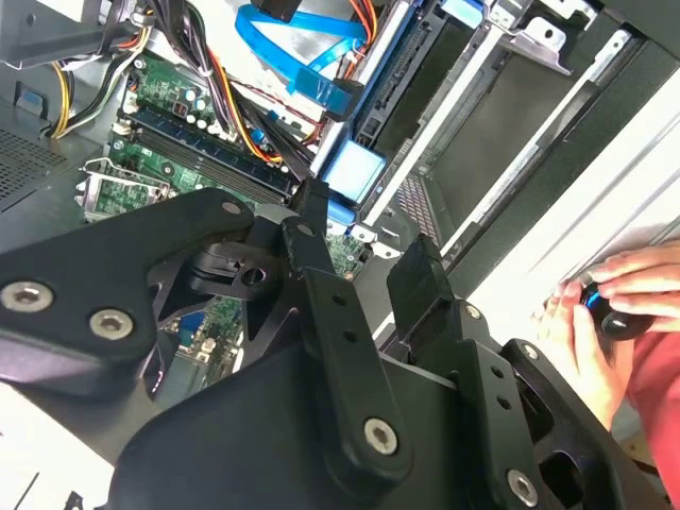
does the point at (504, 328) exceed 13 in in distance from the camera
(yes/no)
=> Yes
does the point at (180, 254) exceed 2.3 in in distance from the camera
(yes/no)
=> Yes
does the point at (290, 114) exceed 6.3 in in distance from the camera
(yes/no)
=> Yes
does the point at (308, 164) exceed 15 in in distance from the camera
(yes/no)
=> No
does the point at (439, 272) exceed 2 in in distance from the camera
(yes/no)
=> Yes
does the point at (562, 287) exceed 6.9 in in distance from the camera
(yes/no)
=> Yes
